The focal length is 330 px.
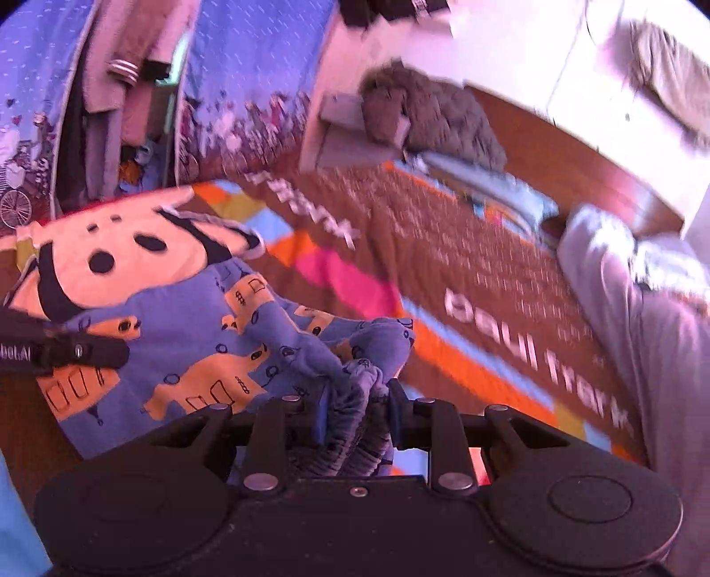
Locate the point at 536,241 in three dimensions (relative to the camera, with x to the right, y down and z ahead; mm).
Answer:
(698, -256, 1152)

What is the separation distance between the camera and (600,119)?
1217mm

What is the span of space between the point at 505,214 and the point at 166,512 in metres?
1.435

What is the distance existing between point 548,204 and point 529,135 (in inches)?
15.71

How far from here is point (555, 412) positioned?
36.5 centimetres

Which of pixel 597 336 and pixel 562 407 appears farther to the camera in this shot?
pixel 597 336

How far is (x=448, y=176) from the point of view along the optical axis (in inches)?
51.71

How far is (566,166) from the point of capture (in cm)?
135.4

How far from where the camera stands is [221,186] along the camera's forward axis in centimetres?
50.4

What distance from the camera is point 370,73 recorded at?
4.777 feet

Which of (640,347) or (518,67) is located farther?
(518,67)

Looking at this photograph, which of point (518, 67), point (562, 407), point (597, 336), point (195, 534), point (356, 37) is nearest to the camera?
point (195, 534)

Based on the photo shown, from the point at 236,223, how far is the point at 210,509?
0.454 meters

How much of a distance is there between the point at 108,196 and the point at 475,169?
4.665 ft

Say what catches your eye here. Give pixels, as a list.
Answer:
- pajama pants [186, 324]

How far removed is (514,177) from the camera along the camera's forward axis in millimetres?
1480

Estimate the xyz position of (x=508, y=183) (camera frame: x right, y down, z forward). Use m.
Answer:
(0.687, -0.567, 1.340)

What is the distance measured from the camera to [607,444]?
34.0 cm
